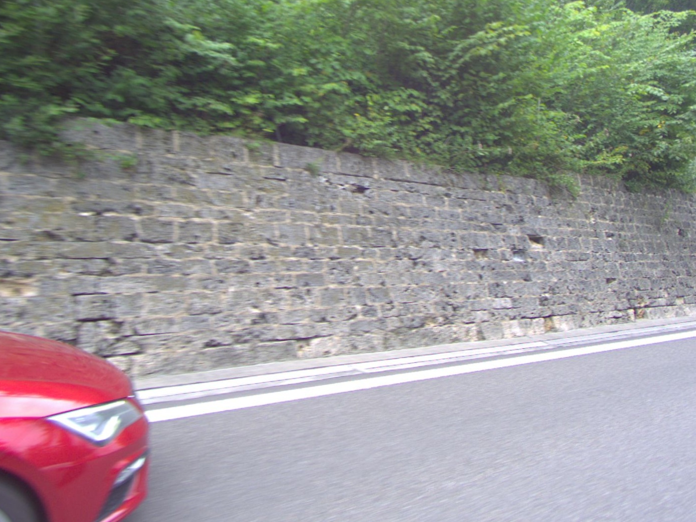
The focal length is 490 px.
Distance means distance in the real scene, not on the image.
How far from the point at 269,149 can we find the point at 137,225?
210 cm

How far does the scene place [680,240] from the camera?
13.4 m

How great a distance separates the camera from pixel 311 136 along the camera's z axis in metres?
7.43

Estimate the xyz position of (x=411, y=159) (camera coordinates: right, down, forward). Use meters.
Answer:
(1.04, -1.63, 8.26)

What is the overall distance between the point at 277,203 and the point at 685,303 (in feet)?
37.0

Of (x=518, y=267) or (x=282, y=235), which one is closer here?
(x=282, y=235)

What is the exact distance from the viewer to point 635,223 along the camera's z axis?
1216cm

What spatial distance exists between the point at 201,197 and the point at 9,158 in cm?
205

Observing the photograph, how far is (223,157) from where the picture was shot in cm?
624

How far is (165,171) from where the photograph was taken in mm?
5810

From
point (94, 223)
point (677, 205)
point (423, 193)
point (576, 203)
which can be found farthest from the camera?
point (677, 205)

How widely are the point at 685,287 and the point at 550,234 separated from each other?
17.7ft

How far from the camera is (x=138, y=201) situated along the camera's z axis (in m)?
5.53

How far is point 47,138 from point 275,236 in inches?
111

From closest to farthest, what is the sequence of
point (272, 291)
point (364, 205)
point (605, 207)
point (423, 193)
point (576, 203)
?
1. point (272, 291)
2. point (364, 205)
3. point (423, 193)
4. point (576, 203)
5. point (605, 207)

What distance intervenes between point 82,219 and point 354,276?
3.59 meters

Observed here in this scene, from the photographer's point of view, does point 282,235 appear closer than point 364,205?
Yes

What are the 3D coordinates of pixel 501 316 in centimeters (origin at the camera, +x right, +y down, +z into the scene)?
(263, 92, 864)

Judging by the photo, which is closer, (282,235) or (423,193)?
(282,235)

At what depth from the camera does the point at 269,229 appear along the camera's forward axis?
20.9 feet

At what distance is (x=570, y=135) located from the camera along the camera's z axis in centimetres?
1134

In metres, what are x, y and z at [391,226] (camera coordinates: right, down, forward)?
(0.66, -0.52, 7.67)

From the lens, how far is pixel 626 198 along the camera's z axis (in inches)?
482
